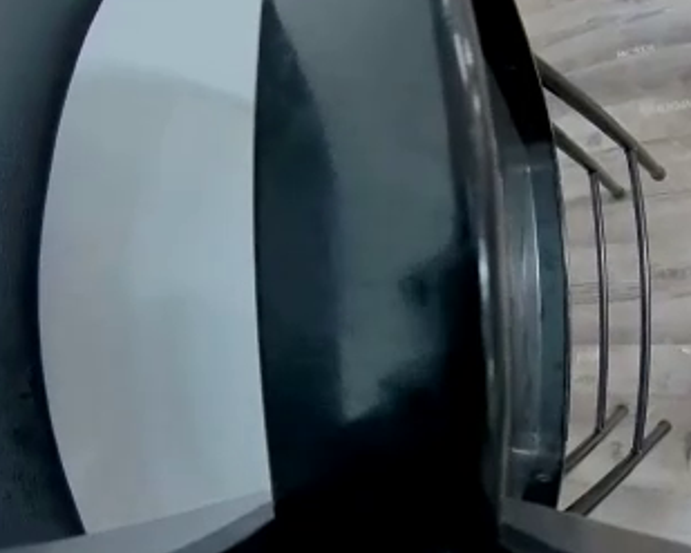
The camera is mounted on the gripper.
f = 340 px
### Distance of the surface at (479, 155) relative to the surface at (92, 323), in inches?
~10.6 inches

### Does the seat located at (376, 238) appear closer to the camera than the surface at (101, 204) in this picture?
Yes

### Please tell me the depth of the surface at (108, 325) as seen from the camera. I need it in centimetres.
~22.5 centimetres

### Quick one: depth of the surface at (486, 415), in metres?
~0.058 metres

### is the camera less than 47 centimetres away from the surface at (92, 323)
Yes

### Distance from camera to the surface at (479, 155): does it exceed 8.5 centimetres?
No

